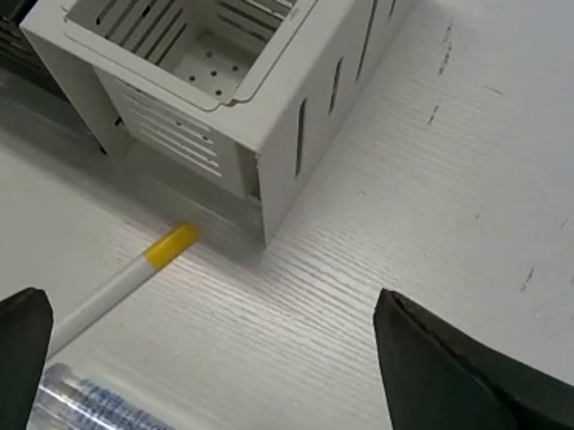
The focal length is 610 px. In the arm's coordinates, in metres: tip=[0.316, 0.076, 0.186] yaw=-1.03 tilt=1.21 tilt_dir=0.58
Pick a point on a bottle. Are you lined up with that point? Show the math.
Bottle: pixel (76, 410)
Where the gripper would land if lowered straight down: (252, 375)
Error right in the picture ≈ -0.089 m
Error up in the picture ≈ -0.019 m
Picture right, in the arm's axes = (cos(yaw), sin(yaw)) = (cos(-1.03), sin(-1.03)) = (0.515, -0.857)
Picture up, in the arm's axes = (-sin(yaw), cos(yaw)) = (0.857, 0.515)
Move = error right × picture right + error up × picture up = -0.089 × (0.515, -0.857) + (-0.019) × (0.857, 0.515) = (-0.062, 0.066) m
New position = tip + move = (0.316, 0.076) + (-0.062, 0.066) = (0.254, 0.142) m
Distance to move = √((-0.062)² + 0.066²) = 0.091 m
Lined up (within 0.02 m)? 0.091 ≥ 0.02, so no
